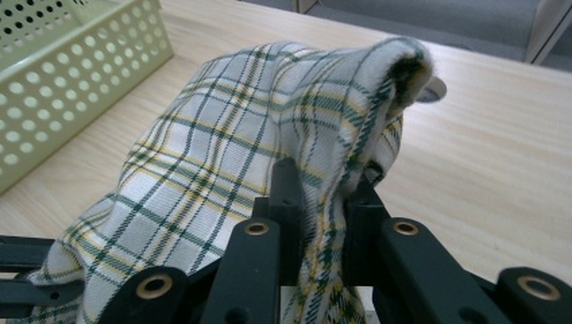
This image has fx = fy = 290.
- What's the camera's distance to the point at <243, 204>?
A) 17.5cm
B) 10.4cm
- B)
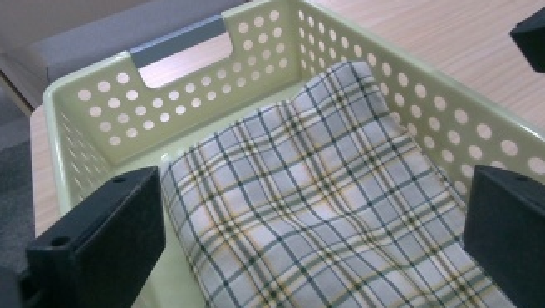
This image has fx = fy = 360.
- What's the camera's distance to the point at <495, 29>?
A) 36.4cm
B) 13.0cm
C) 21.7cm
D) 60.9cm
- A)
